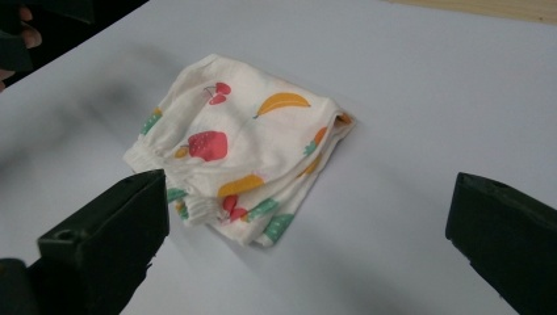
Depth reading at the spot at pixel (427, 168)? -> 18.1 centimeters
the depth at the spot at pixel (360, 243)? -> 16.4 centimeters
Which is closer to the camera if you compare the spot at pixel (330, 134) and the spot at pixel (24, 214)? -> the spot at pixel (330, 134)
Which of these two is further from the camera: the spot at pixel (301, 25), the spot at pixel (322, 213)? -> the spot at pixel (301, 25)
